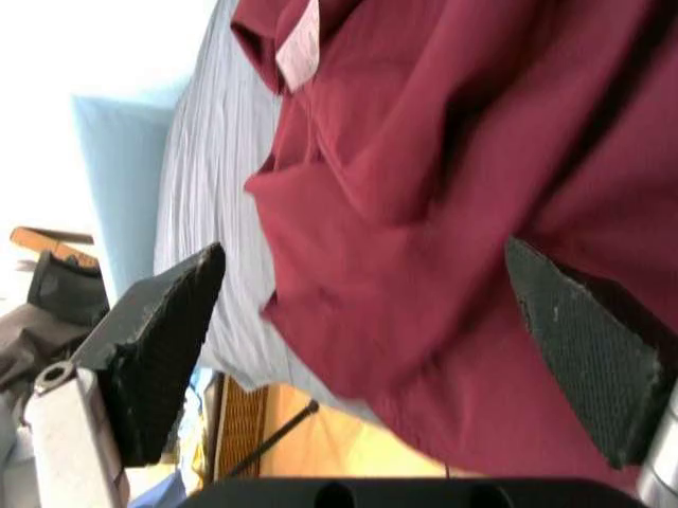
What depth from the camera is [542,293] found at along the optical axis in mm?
102

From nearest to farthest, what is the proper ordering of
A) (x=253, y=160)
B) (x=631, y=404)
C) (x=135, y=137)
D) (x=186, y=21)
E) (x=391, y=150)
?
(x=631, y=404) → (x=391, y=150) → (x=253, y=160) → (x=186, y=21) → (x=135, y=137)

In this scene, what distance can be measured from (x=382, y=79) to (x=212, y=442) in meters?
1.36

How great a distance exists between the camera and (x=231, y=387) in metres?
1.31

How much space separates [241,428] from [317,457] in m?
0.39

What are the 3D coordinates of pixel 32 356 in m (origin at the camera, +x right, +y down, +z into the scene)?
(-1.226, 0.302, 1.365)

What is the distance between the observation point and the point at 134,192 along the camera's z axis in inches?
45.52

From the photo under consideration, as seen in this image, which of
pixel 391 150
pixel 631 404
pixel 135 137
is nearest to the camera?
pixel 631 404

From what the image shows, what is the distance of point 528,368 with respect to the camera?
15.0cm

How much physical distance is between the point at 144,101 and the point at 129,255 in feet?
1.26

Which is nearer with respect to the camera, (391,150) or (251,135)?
(391,150)

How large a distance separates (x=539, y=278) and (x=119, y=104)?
1.31 m

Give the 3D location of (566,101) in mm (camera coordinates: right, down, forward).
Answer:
(87, -44, 128)

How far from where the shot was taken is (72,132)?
3.508ft

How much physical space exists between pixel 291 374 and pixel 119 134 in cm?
109.9

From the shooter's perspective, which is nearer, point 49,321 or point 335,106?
point 335,106

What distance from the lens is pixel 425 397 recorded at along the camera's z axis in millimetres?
188

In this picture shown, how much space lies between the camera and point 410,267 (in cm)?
18.0

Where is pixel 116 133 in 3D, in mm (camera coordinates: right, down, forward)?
(-733, -306, 1131)

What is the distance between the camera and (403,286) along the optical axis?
0.18 metres

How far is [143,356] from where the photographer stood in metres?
0.08

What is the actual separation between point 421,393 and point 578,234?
0.321 feet
